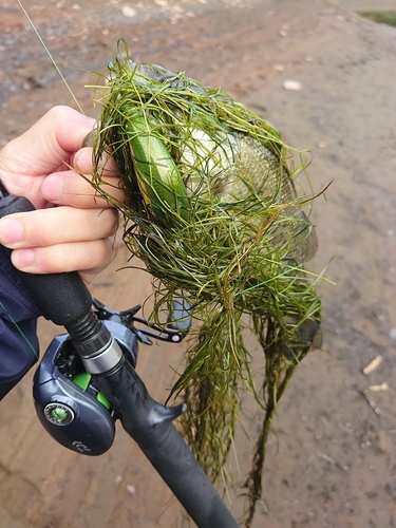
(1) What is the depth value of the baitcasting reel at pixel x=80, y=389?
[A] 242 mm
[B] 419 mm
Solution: B
